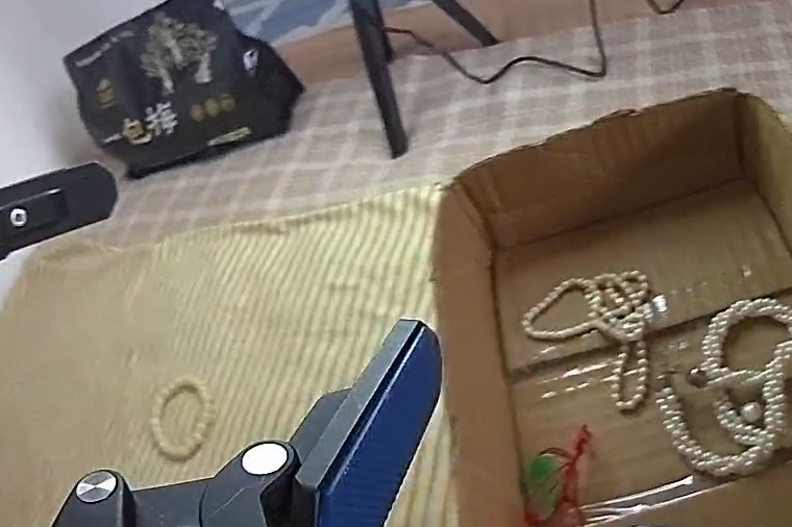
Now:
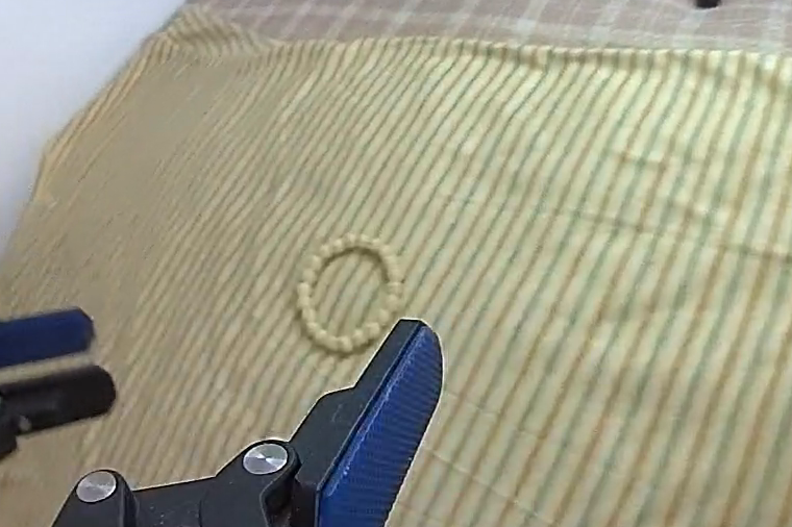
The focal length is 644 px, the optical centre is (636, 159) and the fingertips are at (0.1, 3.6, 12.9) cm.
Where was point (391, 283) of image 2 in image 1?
[205, 405]
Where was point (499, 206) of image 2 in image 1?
[263, 338]
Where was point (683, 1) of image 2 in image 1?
[380, 157]
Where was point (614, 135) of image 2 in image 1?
[327, 272]
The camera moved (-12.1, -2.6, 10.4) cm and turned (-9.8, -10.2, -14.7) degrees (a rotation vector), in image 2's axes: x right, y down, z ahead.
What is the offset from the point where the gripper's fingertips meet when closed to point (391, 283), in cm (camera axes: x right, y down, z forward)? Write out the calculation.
In image 1: (205, 405)
Lens distortion: too large to triangulate
Depth ≈ 26.8 cm
Right of the camera ≈ -10.9 cm
Down from the camera ≈ 5.5 cm
Offset = (right, down, depth) − fingertips = (-10.9, 5.5, 26.8) − (0.1, 3.6, 12.9) = (-11.0, 1.9, 13.9) cm
Between the fingers? no
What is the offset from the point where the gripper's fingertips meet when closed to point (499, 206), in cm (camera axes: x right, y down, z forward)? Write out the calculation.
In image 1: (263, 338)
Lens distortion: too large to triangulate
Depth ≈ 28.8 cm
Right of the camera = (x − centre x) × depth / focal length = (499 − 636) × 28.8 / 644 = -6.1 cm
Down from the camera = (y − centre y) × depth / focal length = (206 − 159) × 28.8 / 644 = 2.1 cm
Offset = (right, down, depth) − fingertips = (-6.1, 2.1, 28.8) − (0.1, 3.6, 12.9) = (-6.2, -1.5, 15.9) cm
Between the fingers? no
